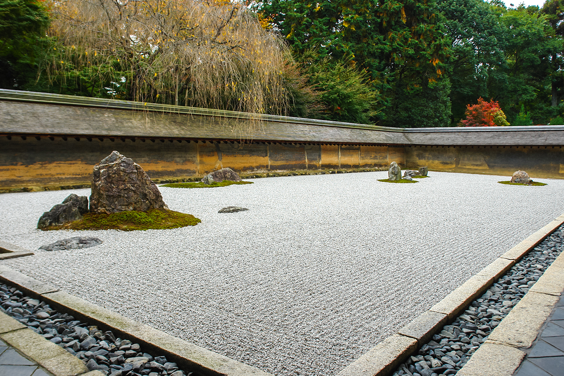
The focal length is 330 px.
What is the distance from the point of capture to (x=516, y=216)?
18.5 feet

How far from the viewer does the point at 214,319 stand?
215cm

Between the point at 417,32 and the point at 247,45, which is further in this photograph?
the point at 417,32

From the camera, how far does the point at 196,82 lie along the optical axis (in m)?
9.55

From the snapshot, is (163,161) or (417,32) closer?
(163,161)

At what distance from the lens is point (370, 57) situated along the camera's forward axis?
70.4 ft

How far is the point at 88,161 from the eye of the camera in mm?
9305

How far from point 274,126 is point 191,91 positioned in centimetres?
344

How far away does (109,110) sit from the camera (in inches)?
397

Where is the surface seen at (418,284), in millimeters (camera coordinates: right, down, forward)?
(1126, 796, 2754)

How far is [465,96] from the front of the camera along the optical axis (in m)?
28.1

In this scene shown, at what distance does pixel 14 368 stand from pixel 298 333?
4.73 feet

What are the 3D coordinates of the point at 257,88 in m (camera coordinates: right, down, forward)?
(-0.69, -2.87, 9.64)

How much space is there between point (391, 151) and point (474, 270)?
1600cm

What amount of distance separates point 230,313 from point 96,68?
10.0m

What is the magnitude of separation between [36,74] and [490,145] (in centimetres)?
1885

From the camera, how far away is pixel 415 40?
20.7 metres

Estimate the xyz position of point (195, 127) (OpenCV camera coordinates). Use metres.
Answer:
(-2.89, -2.02, 11.20)

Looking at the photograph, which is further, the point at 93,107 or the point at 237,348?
the point at 93,107

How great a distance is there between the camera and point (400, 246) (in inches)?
150

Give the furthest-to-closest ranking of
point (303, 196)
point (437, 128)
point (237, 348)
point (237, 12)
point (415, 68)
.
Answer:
point (415, 68), point (437, 128), point (237, 12), point (303, 196), point (237, 348)

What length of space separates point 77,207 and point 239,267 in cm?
303

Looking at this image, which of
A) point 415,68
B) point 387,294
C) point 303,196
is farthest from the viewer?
point 415,68
